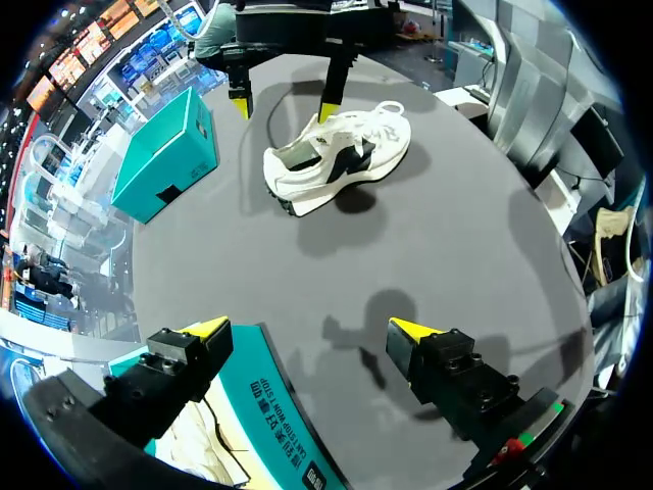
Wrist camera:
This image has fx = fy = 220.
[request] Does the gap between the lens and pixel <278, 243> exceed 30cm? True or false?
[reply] true
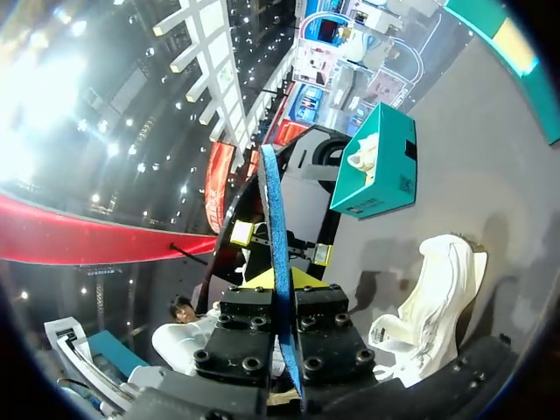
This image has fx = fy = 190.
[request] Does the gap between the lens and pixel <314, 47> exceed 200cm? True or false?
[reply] true
